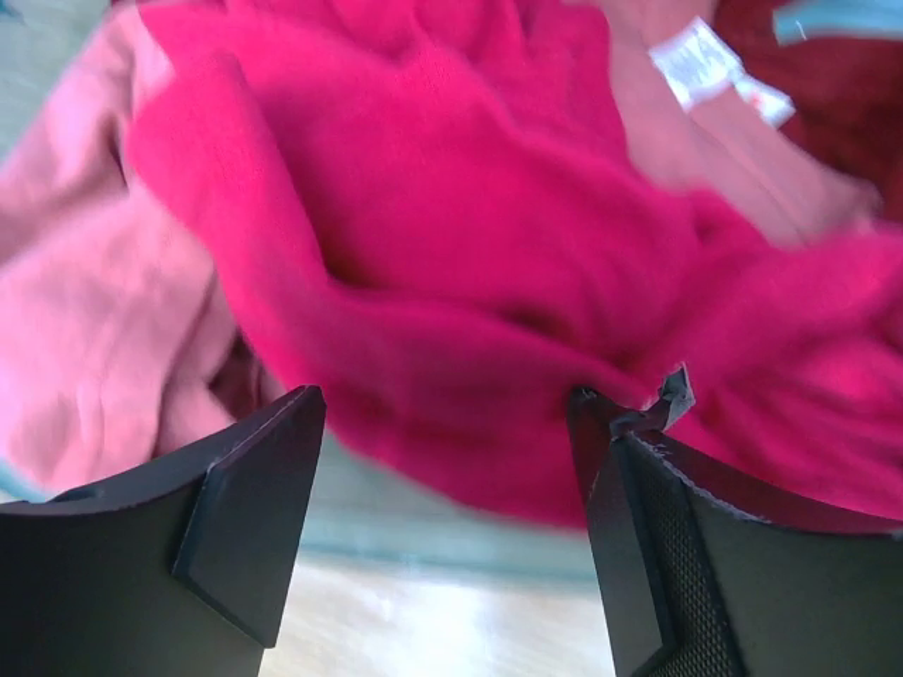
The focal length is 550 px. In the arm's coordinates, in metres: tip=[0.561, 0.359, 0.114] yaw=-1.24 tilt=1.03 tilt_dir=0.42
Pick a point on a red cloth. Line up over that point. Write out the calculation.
Red cloth: pixel (841, 83)
Going straight down, the gripper lands at: (443, 404)
Offset right in the image ≈ 0.132 m
Offset up in the image ≈ 0.112 m
Image right, in the arm's axes = (cos(yaw), sin(yaw)) = (cos(-1.24), sin(-1.24)) = (0.325, -0.946)
Image up, in the arm's axes = (-sin(yaw), cos(yaw)) = (0.946, 0.325)
Move = offset right × image right + offset up × image up = 0.132 × (0.325, -0.946) + 0.112 × (0.946, 0.325) = (0.149, -0.088) m
New position = tip + move = (0.561, 0.359) + (0.149, -0.088) = (0.710, 0.271) m
Distance to move = √(0.149² + (-0.088)²) = 0.173 m
Lined up before moving (within 0.02 m)? 0.173 ≥ 0.02, so no
